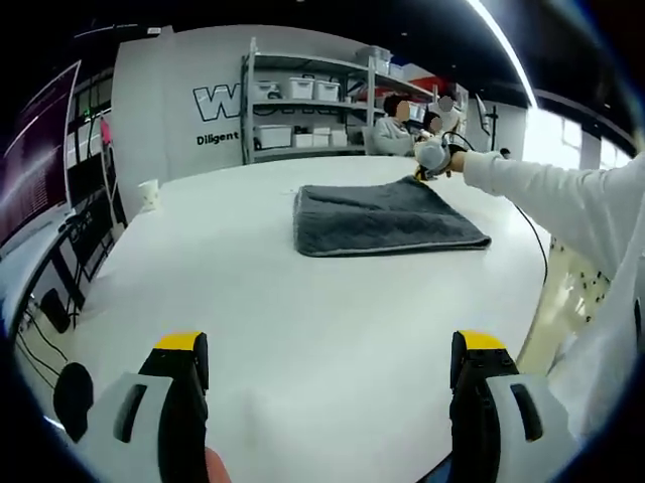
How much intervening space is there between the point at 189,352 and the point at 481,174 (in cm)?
52.8

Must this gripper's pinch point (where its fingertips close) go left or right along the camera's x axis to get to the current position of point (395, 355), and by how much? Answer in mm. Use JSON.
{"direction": "right", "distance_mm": 64}

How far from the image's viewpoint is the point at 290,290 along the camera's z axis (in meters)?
0.238

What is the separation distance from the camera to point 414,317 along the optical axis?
20.1 cm

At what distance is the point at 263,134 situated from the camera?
2086mm

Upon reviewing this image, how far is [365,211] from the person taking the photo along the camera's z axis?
352 mm

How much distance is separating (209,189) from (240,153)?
2089 mm

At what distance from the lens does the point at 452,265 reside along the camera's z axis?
0.280 metres

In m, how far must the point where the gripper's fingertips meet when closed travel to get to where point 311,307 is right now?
0.094

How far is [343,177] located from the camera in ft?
2.384

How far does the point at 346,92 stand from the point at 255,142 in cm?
162.2

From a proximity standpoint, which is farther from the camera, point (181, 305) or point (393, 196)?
point (393, 196)

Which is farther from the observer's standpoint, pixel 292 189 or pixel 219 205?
pixel 292 189

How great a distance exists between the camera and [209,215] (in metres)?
0.425

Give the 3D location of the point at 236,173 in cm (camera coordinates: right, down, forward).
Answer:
(-38.1, -28.6, 81.6)

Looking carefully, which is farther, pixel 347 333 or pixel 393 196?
pixel 393 196

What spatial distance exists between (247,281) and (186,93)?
271.0 cm

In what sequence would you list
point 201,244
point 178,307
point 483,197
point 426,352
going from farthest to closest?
1. point 483,197
2. point 201,244
3. point 178,307
4. point 426,352

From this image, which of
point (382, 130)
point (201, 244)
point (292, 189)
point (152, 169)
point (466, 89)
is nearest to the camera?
point (201, 244)

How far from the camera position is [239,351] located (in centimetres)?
16.2

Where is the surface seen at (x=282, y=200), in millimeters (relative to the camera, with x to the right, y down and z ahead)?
(-105, -97, 500)

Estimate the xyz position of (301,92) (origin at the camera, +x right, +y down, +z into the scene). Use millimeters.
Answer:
(-256, -1549, 1816)

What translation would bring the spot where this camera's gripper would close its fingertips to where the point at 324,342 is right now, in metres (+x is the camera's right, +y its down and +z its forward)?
(0.000, 0.041, 0.054)

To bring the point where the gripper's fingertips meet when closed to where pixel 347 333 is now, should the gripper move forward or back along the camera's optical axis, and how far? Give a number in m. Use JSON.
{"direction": "forward", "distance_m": 0.063}

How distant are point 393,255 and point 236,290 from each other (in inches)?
8.70

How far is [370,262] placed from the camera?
288 millimetres

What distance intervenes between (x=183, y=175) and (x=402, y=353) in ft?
9.092
